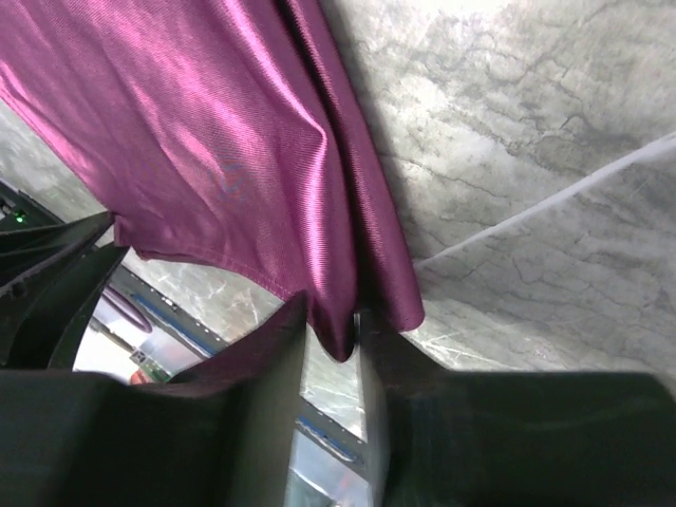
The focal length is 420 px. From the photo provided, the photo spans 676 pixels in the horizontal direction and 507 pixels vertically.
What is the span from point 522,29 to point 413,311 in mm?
92

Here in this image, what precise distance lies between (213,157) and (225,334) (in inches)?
9.43

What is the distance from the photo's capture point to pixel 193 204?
20.3 cm

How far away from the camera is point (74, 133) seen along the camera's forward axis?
0.763 ft

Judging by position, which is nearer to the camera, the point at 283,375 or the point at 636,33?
the point at 636,33

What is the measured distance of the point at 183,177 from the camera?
0.622ft

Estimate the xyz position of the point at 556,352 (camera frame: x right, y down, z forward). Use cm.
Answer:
(6.9, 3.3, 13.5)

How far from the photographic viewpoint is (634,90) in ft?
0.243

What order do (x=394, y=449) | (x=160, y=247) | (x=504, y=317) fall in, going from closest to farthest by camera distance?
(x=394, y=449) → (x=504, y=317) → (x=160, y=247)

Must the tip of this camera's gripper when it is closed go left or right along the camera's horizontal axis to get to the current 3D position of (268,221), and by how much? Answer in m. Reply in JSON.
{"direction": "left", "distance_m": 0.026}

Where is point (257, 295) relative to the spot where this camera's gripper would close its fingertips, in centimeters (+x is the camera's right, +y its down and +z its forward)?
(-4.9, 0.8, 10.5)

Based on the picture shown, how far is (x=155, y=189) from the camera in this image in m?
0.218

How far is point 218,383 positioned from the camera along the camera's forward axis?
0.230 feet

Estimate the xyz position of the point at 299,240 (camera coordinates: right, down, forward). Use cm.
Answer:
(-1.7, -0.4, 14.8)

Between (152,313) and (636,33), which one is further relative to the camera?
(152,313)

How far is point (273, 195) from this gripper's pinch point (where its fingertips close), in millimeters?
44

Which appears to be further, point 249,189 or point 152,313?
point 152,313

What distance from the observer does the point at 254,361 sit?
0.279 ft

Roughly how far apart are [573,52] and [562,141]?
0.018m

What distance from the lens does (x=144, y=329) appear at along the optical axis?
54.2 cm

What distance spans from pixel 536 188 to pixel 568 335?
0.177 feet

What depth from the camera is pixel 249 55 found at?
108 mm

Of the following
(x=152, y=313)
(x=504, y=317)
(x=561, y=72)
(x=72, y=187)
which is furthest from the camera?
(x=152, y=313)

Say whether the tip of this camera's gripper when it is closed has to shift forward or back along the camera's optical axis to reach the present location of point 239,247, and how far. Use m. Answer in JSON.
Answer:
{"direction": "forward", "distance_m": 0.054}

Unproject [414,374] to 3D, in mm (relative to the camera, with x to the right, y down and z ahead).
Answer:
(13, 23, 77)

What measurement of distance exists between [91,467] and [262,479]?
0.179 ft

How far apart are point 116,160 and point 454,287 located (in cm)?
19.1
